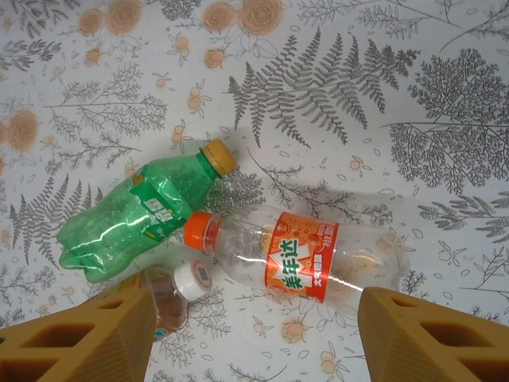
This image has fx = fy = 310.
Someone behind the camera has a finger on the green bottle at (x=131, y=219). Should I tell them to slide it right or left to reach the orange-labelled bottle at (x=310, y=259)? right
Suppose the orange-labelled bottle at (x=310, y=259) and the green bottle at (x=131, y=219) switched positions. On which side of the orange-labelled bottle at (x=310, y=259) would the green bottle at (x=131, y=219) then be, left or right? right
